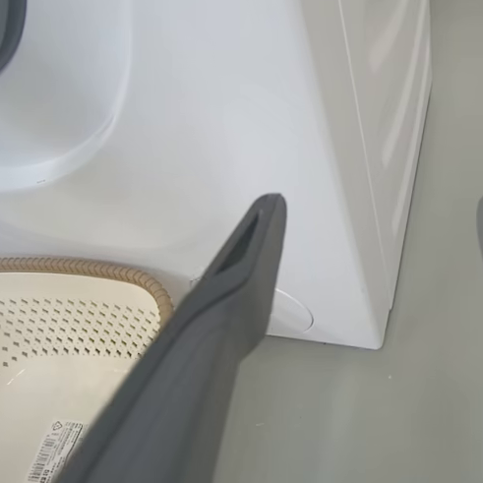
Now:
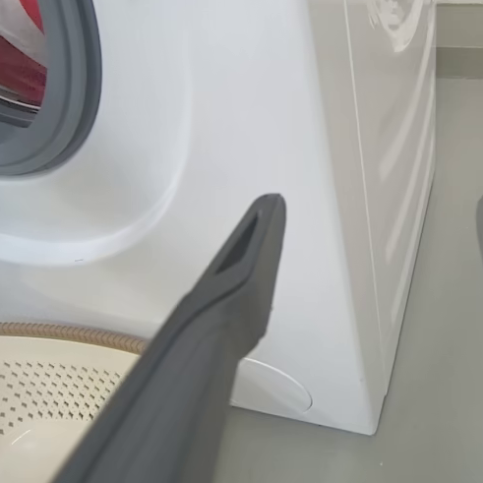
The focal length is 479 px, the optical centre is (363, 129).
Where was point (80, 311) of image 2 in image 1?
[55, 242]
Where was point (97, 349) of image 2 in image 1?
[82, 280]
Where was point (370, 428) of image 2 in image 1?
[376, 342]
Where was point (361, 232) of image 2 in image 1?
[351, 127]
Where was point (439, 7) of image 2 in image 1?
out of view
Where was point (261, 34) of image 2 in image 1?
out of view
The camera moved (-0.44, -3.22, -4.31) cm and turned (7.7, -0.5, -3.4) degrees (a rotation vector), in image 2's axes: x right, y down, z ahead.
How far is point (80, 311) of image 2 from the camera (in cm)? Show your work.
Match in image 1: (55, 242)
Lens distortion: small
Without the rotation = (55, 242) rotated by (-7.7, 0.5, 3.4) degrees = (41, 292)
Disparity in x = 41 − 80 = -39 px
Pixels from centre = 41 − 363 = -322 px
Depth = (focal length × move right − pixels from centre × move ahead) / disparity = (479 × (-0.44) − (-322) × (-4.31)) / (-39) = (-210.76 − 1387.82) / (-39) = -1598.58 / (-39) = 41.0 cm
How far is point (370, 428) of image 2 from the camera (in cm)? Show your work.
Match in image 1: (376, 342)
Lens distortion: small
Without the rotation = (376, 342) rotated by (-7.7, 0.5, 3.4) degrees = (366, 425)
Disparity in x = 366 − 370 = -4 px, too small to triangulate
Estimated depth ≈ 40.7 cm
